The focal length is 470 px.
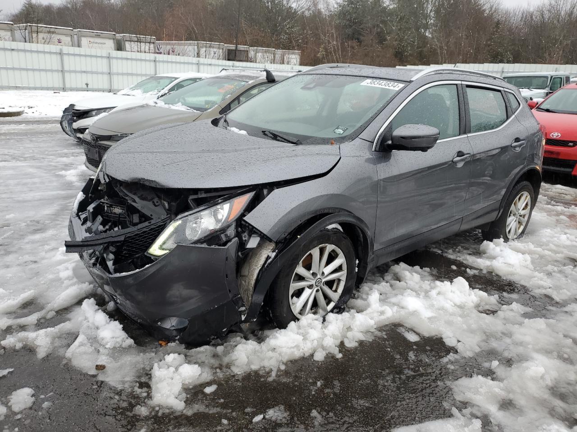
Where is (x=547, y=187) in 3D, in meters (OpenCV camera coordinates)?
(4.41, -0.49, 8.09)

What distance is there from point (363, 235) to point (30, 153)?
7.78 metres

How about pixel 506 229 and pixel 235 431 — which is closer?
pixel 235 431

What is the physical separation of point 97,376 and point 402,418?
1.70 meters

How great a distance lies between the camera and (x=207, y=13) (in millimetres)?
48062

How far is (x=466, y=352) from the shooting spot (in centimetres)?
310

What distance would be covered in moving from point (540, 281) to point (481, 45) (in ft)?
140

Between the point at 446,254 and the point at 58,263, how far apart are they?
3665mm

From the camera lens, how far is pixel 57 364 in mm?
2768

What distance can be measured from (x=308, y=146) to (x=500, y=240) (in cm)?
282

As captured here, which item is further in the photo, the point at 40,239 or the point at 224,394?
the point at 40,239

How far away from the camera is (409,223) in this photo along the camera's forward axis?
3.66 meters

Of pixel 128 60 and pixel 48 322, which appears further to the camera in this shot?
pixel 128 60

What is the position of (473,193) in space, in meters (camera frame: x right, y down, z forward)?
(1.66, -0.20, 4.25)

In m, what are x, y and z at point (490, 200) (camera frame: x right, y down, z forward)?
(1.92, -0.14, 4.52)

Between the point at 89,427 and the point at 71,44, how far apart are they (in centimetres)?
3188

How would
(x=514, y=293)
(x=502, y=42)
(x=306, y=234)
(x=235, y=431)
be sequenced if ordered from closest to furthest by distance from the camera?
(x=235, y=431) < (x=306, y=234) < (x=514, y=293) < (x=502, y=42)

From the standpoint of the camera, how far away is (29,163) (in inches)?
313

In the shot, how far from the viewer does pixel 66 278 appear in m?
3.79

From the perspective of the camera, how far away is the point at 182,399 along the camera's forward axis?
2.53m

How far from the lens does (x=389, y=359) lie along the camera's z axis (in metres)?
3.00

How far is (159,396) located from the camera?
2516 millimetres

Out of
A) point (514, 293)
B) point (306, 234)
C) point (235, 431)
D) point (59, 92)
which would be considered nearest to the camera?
point (235, 431)
